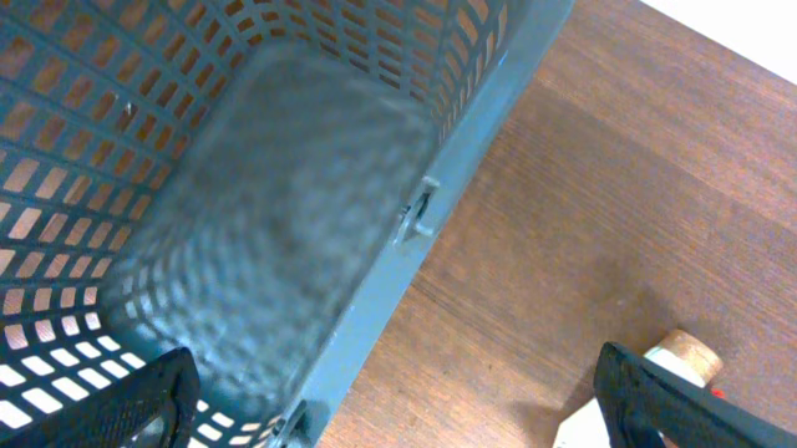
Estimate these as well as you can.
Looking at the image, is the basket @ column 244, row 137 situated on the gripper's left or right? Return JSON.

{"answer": "left"}

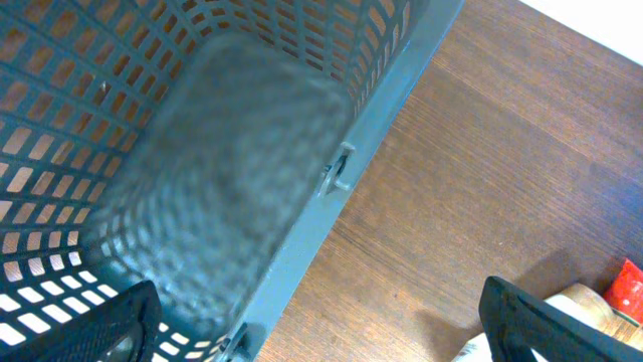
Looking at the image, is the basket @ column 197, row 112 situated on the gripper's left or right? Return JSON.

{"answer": "left"}

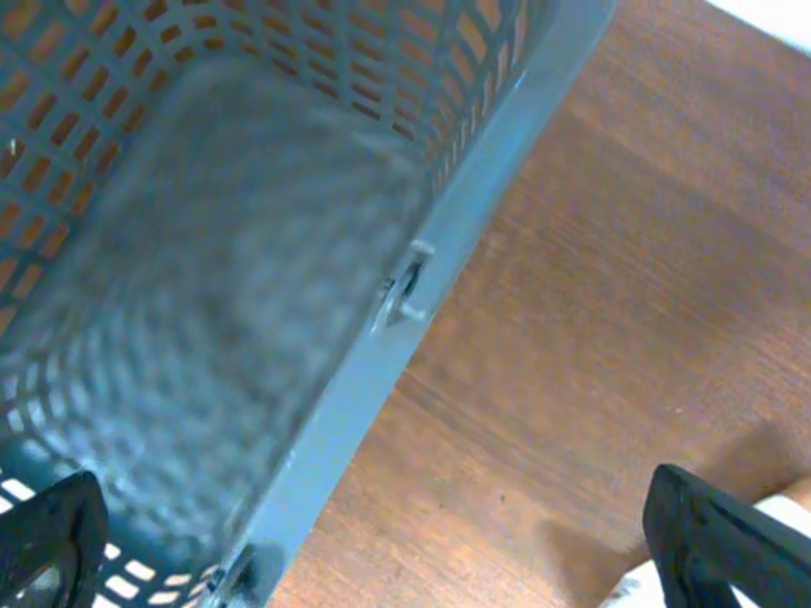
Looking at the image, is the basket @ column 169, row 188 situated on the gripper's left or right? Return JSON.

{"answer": "left"}

